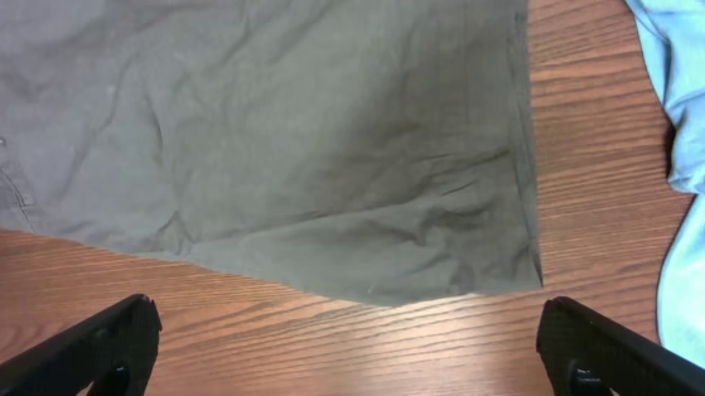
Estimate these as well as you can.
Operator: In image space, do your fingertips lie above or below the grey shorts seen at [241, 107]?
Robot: Below
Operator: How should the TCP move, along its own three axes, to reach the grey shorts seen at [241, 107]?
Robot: Left by 87 mm, down by 22 mm, forward by 246 mm
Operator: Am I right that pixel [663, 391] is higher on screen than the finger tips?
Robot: No
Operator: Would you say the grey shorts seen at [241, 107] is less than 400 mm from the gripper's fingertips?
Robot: Yes
